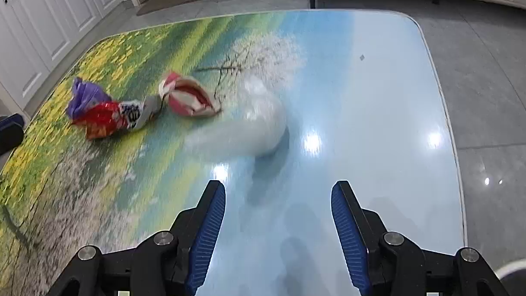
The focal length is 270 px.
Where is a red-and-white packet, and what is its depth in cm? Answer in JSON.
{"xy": [190, 98], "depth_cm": 22.0}
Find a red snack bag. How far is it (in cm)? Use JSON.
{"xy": [116, 120], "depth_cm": 22.6}
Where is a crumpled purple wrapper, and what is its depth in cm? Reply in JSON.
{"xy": [84, 94], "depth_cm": 22.7}
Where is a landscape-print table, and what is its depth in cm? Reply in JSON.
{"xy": [380, 83], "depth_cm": 22.8}
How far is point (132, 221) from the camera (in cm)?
17.6
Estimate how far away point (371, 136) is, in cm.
19.4
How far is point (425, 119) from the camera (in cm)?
19.3
